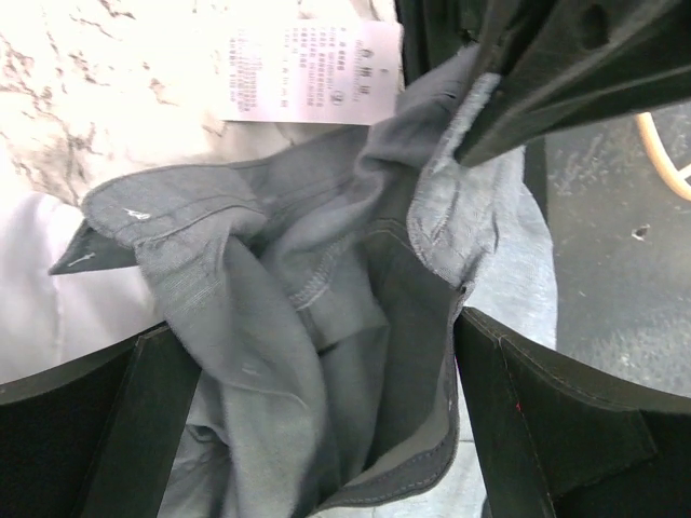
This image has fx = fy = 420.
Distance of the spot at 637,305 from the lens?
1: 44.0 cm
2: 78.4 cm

1

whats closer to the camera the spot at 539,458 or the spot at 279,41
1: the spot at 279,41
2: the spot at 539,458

2

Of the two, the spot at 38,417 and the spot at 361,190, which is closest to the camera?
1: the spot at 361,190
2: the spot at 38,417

2

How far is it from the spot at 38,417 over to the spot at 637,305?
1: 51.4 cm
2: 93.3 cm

1

